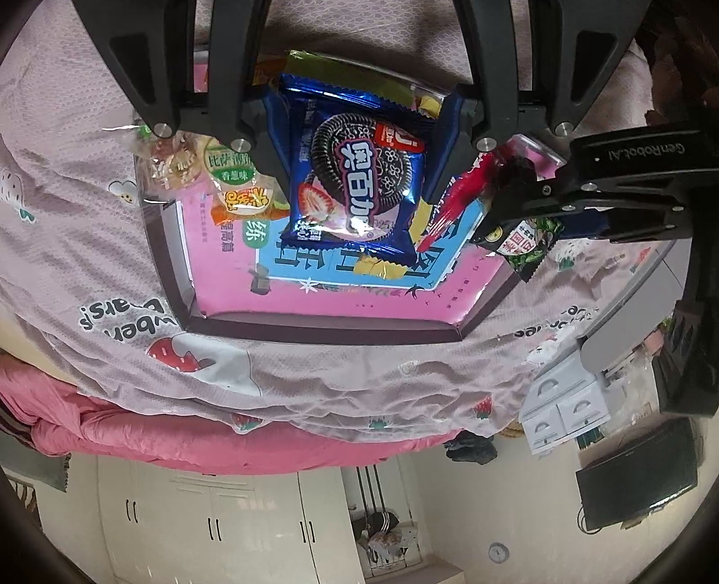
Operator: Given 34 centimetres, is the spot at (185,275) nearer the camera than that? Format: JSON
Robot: {"result": true}
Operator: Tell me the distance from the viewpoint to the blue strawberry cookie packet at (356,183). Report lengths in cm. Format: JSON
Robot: {"result_cm": 10}
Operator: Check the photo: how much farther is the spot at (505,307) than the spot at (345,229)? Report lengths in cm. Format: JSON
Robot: {"result_cm": 19}
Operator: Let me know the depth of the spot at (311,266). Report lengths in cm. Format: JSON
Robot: {"result_cm": 22}
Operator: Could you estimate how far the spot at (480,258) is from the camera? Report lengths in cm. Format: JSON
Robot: {"result_cm": 25}
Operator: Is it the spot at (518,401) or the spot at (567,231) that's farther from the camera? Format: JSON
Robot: {"result": "spot at (518,401)"}
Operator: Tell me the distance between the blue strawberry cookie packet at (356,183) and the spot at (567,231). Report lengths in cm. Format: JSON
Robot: {"result_cm": 15}
